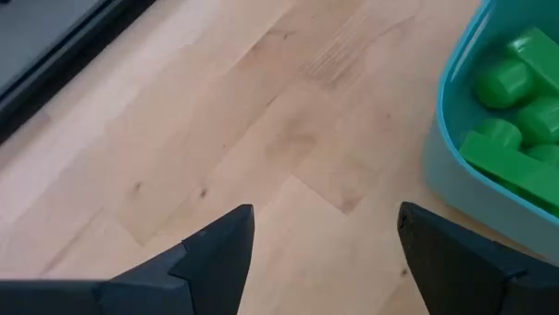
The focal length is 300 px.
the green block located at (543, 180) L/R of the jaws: right
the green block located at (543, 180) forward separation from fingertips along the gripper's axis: 0.042 meters
